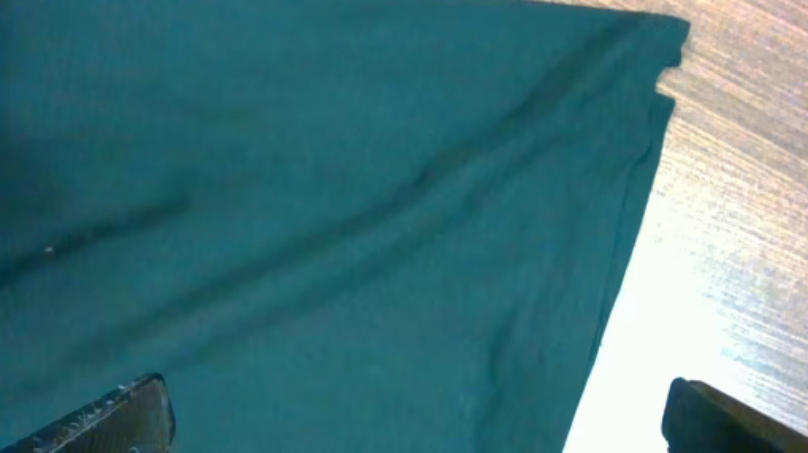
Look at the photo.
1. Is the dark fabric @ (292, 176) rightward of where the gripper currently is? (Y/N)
N
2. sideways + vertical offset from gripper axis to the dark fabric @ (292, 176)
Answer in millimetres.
left by 72, down by 21
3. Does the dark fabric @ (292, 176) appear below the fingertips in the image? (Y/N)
N
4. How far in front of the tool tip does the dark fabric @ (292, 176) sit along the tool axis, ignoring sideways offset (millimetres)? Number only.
177
